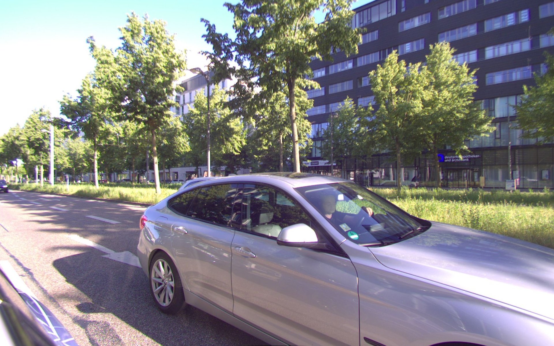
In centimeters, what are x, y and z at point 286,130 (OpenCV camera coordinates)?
(119, -355, 2505)

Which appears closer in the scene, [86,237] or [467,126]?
[86,237]

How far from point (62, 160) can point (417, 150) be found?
87.4 m

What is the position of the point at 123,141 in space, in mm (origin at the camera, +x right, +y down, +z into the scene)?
(-22813, -4576, 44079)

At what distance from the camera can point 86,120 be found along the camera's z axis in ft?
77.7

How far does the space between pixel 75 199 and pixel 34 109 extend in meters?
23.3

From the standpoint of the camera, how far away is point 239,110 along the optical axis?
38.4ft

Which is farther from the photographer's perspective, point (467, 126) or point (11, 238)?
point (467, 126)

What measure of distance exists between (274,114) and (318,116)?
27.0m

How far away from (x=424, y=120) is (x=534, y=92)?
1280 cm

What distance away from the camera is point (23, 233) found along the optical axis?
8186 mm

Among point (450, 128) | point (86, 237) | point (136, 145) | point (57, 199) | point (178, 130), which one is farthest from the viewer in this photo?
point (136, 145)

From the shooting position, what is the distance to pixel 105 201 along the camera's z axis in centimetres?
1826

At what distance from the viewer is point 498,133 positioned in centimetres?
3511

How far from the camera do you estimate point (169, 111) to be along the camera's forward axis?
1570 cm

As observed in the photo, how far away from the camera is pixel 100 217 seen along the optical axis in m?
11.2

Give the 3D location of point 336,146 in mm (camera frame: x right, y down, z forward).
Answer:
(7255, -2870, 32649)

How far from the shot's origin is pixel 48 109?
37109 millimetres

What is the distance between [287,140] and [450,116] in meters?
14.3

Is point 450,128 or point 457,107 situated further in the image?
point 450,128

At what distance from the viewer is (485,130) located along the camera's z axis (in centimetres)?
2727

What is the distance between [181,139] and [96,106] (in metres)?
20.1

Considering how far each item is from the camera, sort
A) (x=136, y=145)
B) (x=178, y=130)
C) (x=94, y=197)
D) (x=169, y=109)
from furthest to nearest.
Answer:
(x=136, y=145), (x=178, y=130), (x=94, y=197), (x=169, y=109)
